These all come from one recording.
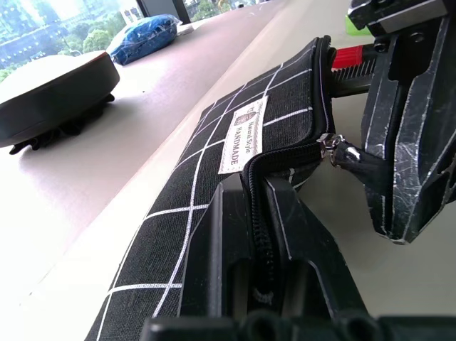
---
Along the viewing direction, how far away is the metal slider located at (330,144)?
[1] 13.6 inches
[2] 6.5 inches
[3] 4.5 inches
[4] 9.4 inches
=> [3] 4.5 inches
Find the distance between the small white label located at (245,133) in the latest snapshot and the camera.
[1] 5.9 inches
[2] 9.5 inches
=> [1] 5.9 inches
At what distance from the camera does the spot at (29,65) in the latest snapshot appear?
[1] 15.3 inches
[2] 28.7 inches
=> [1] 15.3 inches
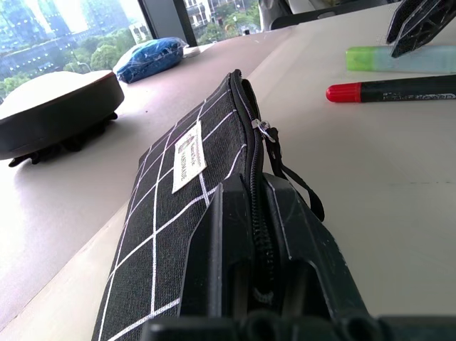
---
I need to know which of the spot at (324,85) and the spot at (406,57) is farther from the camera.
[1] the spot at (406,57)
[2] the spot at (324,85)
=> [2] the spot at (324,85)
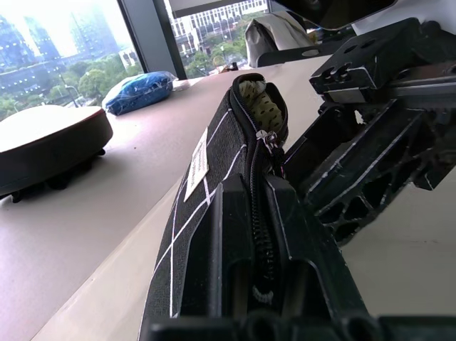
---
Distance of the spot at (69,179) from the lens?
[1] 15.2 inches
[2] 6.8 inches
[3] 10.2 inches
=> [1] 15.2 inches
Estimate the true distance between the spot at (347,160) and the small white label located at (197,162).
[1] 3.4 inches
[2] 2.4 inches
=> [1] 3.4 inches
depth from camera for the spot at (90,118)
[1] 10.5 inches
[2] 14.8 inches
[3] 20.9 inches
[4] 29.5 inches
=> [2] 14.8 inches
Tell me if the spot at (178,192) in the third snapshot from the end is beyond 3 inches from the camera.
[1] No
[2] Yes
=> [2] Yes
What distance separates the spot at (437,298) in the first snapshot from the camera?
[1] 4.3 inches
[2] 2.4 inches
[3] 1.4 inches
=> [1] 4.3 inches
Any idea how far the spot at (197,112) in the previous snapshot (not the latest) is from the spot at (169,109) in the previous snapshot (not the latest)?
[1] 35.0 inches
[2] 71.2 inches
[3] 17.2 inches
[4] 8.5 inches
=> [4] 8.5 inches
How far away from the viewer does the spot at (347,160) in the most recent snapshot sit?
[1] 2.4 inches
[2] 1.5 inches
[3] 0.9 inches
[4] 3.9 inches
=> [4] 3.9 inches
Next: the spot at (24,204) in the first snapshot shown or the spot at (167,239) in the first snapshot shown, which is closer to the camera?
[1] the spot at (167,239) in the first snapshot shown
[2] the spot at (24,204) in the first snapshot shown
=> [1] the spot at (167,239) in the first snapshot shown
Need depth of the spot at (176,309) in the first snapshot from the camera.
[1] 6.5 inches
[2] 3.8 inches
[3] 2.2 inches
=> [2] 3.8 inches
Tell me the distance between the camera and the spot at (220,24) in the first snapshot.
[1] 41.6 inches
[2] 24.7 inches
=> [2] 24.7 inches
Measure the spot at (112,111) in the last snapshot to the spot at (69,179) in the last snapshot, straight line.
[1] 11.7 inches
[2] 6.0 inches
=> [1] 11.7 inches
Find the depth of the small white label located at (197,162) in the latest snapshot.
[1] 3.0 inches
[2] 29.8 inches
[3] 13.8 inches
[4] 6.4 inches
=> [4] 6.4 inches
